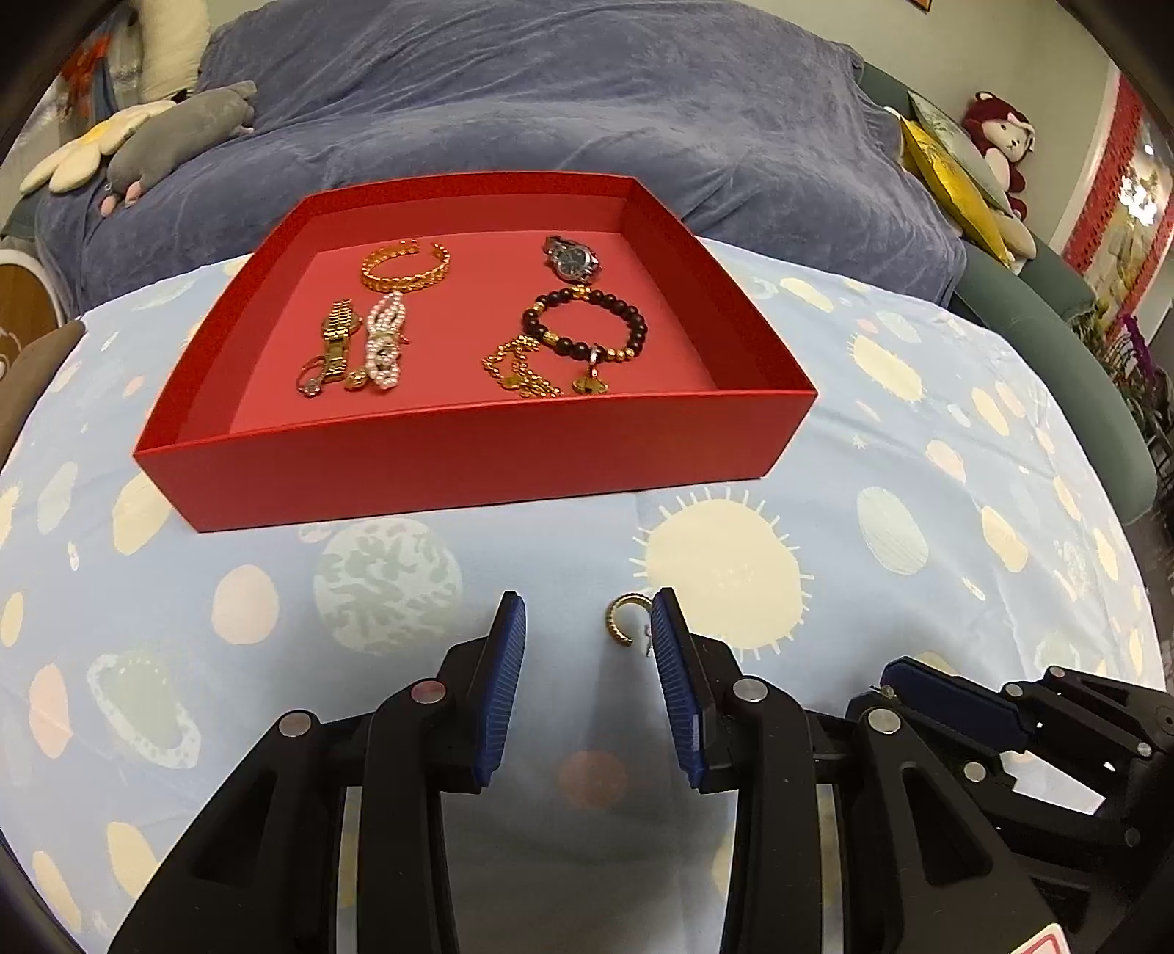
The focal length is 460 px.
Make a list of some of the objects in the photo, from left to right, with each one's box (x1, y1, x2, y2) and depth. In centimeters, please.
red box: [134, 172, 816, 531], 13.3 cm
gold ring: [296, 355, 326, 398], 17.6 cm
gold bangle: [361, 239, 451, 293], 23.2 cm
gold chain: [483, 335, 561, 398], 19.5 cm
black bead bracelet: [522, 284, 647, 363], 21.3 cm

